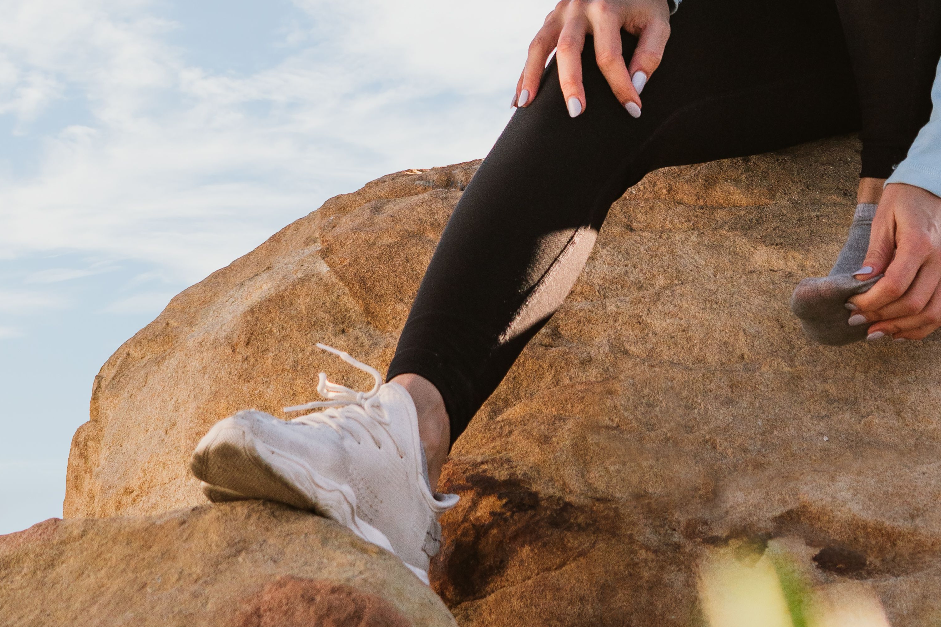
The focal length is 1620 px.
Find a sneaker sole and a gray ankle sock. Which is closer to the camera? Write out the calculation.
Sneaker sole: pixel (279, 483), depth ≈ 134.6 cm
Gray ankle sock: pixel (842, 288), depth ≈ 164.9 cm
Depths: 134.6 < 164.9
Closer to the camera: sneaker sole
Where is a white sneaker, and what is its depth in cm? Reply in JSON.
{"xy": [334, 466], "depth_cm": 138.2}
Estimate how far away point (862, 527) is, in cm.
155.9
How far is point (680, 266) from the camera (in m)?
2.020
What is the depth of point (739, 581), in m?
1.518
